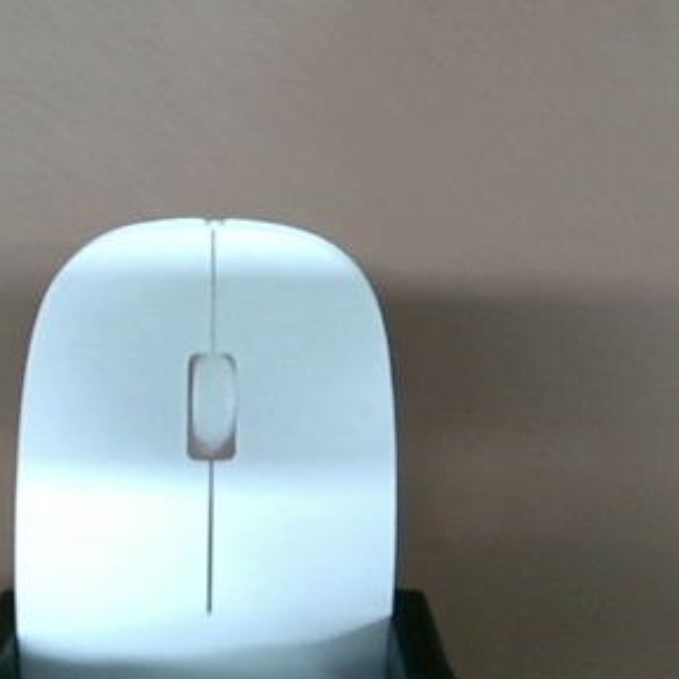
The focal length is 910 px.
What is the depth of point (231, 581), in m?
0.136
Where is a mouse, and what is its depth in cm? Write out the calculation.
Pixel: (203, 494)
Endpoints: (15, 532), (395, 532)
Size in pixels = 395 - 15 = 380 px
True size ≈ 5.7 cm
Distance from the camera = focal length · true size / size in pixels = 910 · 5.7 / 380 = 13.7 cm
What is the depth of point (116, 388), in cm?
13.5
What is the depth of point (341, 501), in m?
0.138
